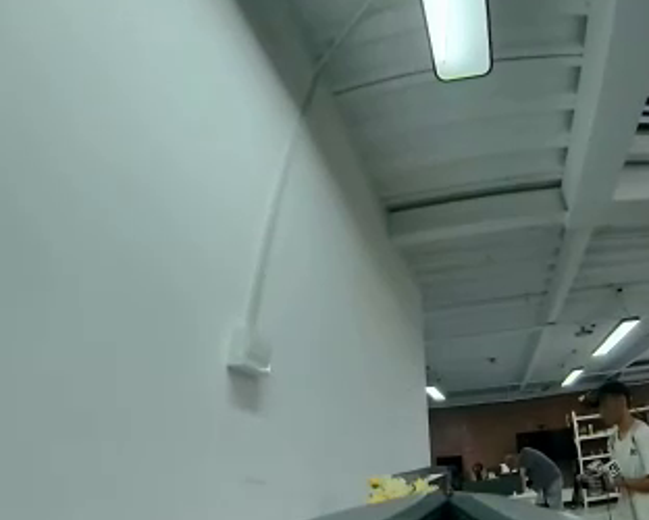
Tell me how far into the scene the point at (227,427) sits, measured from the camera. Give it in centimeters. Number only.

58.4

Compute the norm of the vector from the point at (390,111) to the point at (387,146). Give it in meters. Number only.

0.203

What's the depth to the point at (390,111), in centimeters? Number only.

149.0

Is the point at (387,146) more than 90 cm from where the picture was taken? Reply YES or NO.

YES

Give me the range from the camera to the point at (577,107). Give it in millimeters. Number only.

1150

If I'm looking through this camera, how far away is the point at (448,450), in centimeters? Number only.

397.4

